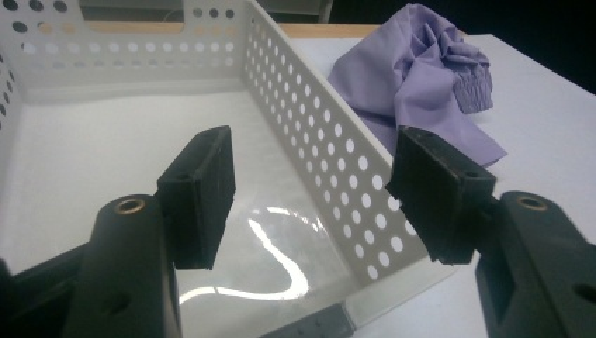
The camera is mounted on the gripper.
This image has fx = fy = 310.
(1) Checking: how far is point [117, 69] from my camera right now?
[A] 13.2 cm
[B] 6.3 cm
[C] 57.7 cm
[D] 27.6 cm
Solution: [D] 27.6 cm
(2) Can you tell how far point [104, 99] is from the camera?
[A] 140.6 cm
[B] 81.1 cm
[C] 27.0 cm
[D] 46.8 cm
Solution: [C] 27.0 cm
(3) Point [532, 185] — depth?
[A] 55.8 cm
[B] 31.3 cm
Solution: [B] 31.3 cm
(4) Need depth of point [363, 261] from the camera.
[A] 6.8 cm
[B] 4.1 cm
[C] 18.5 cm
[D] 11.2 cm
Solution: [C] 18.5 cm
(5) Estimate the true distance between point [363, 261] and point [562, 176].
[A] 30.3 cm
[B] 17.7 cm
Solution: [A] 30.3 cm
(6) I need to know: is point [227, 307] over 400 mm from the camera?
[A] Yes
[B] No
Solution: [B] No
